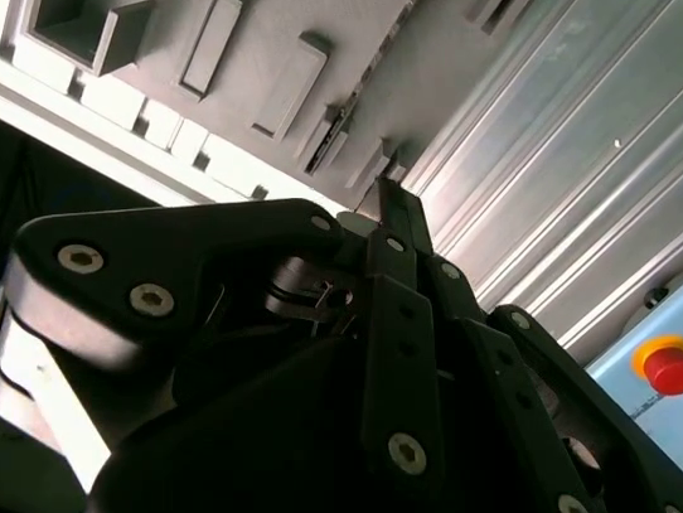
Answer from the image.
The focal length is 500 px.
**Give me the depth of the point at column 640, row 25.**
24.4 centimeters

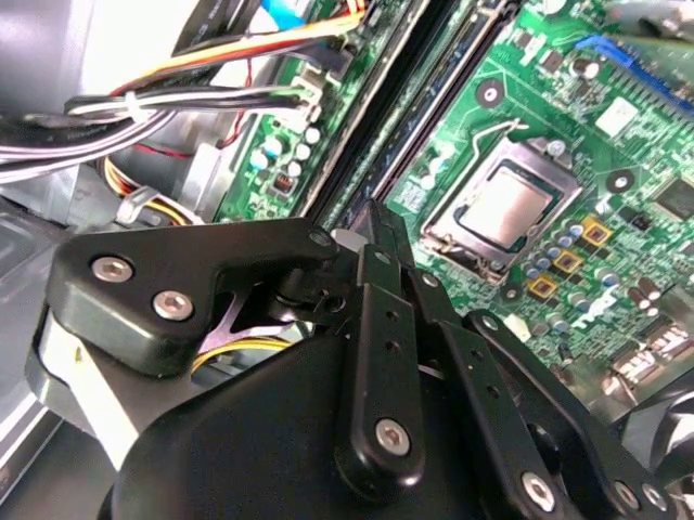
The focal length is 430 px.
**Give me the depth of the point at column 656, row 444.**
19.5 centimeters

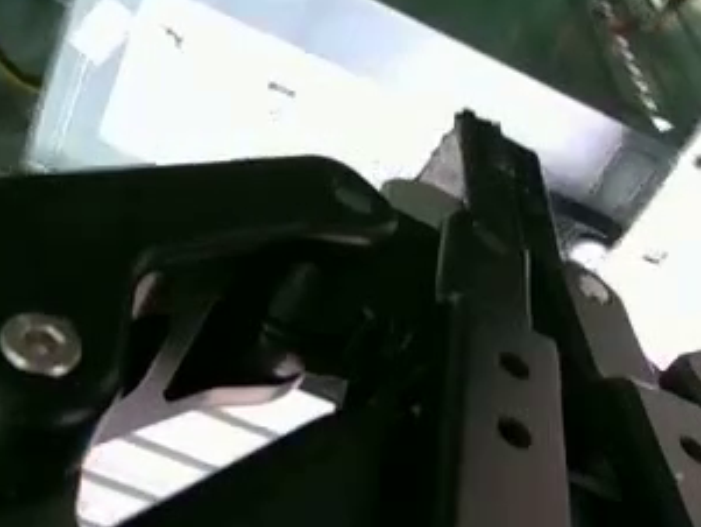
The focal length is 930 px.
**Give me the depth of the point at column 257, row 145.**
22.8 centimeters

